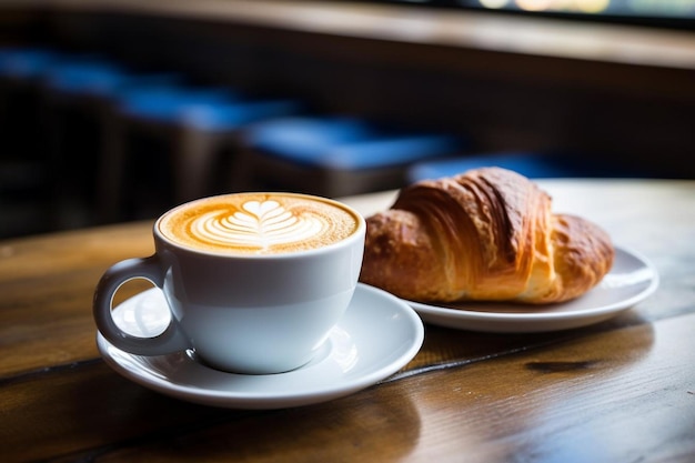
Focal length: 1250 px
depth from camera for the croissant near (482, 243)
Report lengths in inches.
26.0 in
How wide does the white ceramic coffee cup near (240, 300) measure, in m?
0.082 m
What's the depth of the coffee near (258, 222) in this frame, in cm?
59.7 cm
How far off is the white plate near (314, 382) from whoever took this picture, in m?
0.574 m
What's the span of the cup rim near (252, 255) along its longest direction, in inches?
3.9 in
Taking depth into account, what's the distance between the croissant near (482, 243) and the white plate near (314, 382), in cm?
13.7 cm
